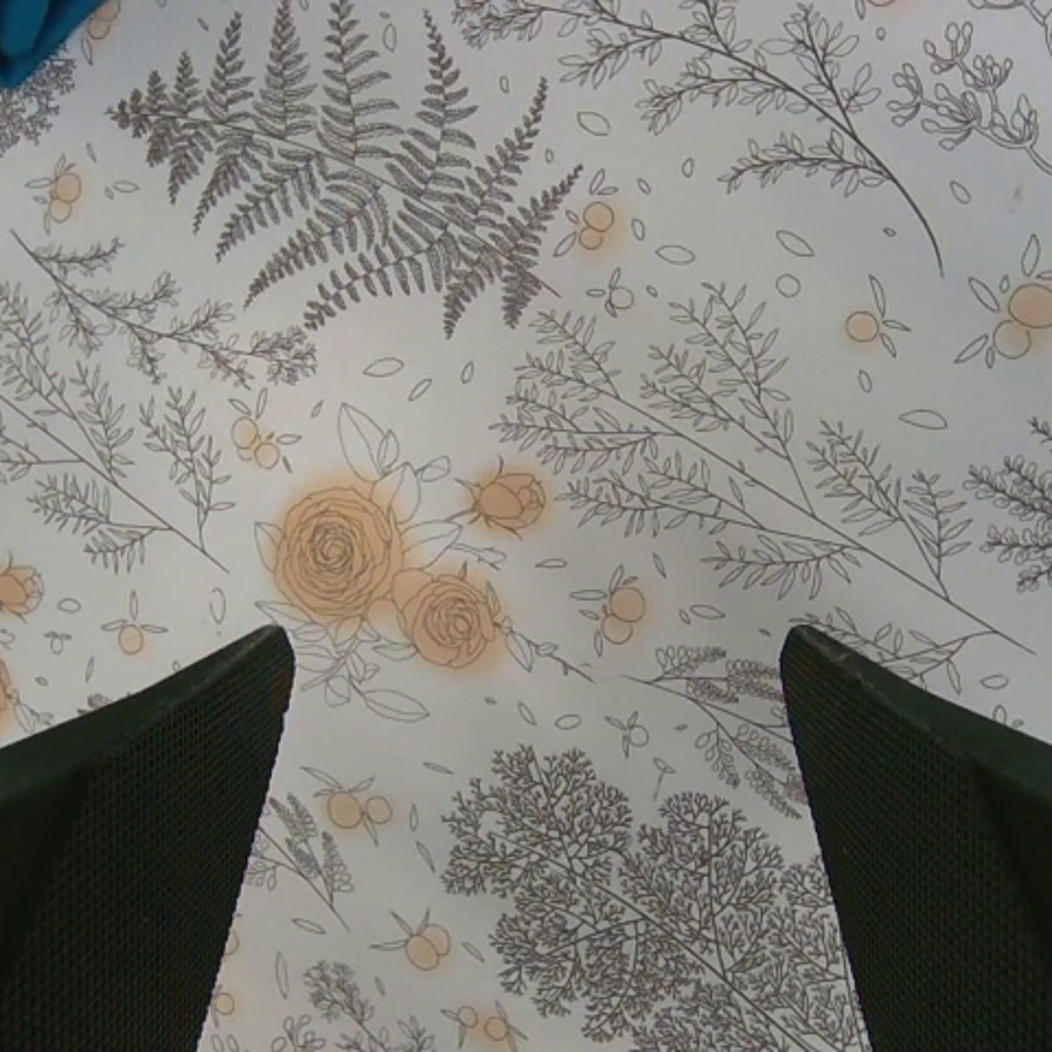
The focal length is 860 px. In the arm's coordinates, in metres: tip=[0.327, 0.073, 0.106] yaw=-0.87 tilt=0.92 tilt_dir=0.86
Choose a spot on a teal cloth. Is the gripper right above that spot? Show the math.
Teal cloth: pixel (3, 38)
Going straight down, the gripper lands at: (608, 614)
Offset right in the image: about -0.197 m
Offset up in the image: about 0.183 m
Image right, in the arm's axes = (cos(yaw), sin(yaw)) = (cos(-0.87), sin(-0.87)) = (0.645, -0.764)
Image up, in the arm's axes = (-sin(yaw), cos(yaw)) = (0.764, 0.645)
Move = offset right * image right + offset up * image up = -0.197 * (0.645, -0.764) + 0.183 * (0.764, 0.645) = (0.013, 0.269) m
New position = tip + move = (0.327, 0.073) + (0.013, 0.269) = (0.340, 0.342) m
Length of the move = sqrt(0.013^2 + 0.269^2) = 0.269 m
Lined up (within 0.02 m)? 0.269 >= 0.02, so no
